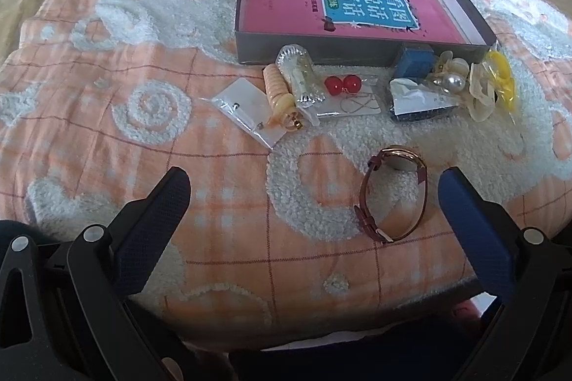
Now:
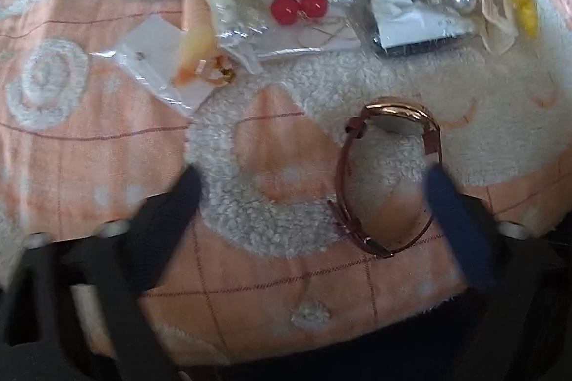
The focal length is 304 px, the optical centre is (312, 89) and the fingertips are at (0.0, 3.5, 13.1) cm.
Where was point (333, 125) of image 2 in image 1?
[360, 163]
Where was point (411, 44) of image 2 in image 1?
[415, 113]
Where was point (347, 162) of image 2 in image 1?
[367, 185]
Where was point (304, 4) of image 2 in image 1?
[346, 83]
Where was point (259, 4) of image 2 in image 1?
[318, 80]
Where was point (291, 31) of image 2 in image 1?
[337, 101]
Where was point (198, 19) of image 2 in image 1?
[278, 87]
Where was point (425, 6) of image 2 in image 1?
[426, 88]
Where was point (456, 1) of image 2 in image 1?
[451, 82]
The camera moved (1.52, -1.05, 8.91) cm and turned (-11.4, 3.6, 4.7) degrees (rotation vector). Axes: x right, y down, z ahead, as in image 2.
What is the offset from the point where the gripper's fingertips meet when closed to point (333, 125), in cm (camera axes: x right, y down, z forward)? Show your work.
Same point in image 1: (360, 163)
Lens distortion: small
With the camera's turn undone = (360, 163) rotated by (11.4, -3.6, -4.7) degrees = (343, 98)
Disparity in y = 98 - 125 = -27 px
Pixels from centre = 98 - 89 = 9 px
Depth = (focal length · move down - pixels from centre · move ahead) / disparity = (304 · (-1.05) - 9 · 8.91) / (-27) = (-319.2 - 80.19) / (-27) = -399.39 / (-27) = 14.8 cm
Right of the camera = (x - centre x) · depth / focal length = (333 - 312) · 14.8 / 304 = 1.0 cm
Down from the camera = (y - centre y) · depth / focal length = (125 - 89) · 14.8 / 304 = 1.8 cm
From the fingertips = (right, down, depth) - fingertips = (1.0, 1.8, 14.8) - (0.0, 3.5, 13.1) = (1.0, -1.7, 1.7) cm
Between the fingers? no
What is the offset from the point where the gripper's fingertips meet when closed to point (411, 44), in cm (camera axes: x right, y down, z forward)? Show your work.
Same point in image 1: (415, 113)
Lens distortion: too large to triangulate
Estimated depth ≈ 17.4 cm
Right of the camera ≈ 6.0 cm
Down from the camera ≈ -2.7 cm
From the fingertips = (right, down, depth) - fingertips = (6.0, -2.7, 17.4) - (0.0, 3.5, 13.1) = (6.0, -6.2, 4.3) cm
Between the fingers? no
